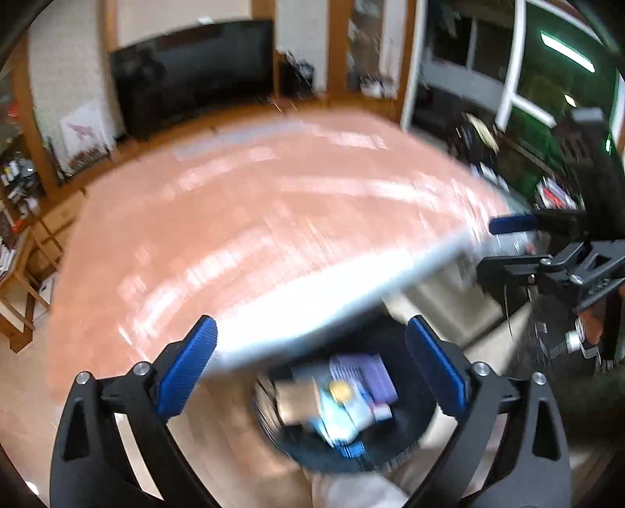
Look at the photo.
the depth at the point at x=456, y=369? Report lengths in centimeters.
Its depth is about 6.4 centimeters.
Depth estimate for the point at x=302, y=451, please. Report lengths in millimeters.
Estimated at 219 millimeters.
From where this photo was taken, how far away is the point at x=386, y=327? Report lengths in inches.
Its depth is about 12.4 inches.
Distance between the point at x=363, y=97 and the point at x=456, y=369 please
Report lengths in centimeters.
Straight line: 250.9 centimeters.
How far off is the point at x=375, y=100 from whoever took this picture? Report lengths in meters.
I'd estimate 2.005 meters.
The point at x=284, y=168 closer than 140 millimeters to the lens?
no
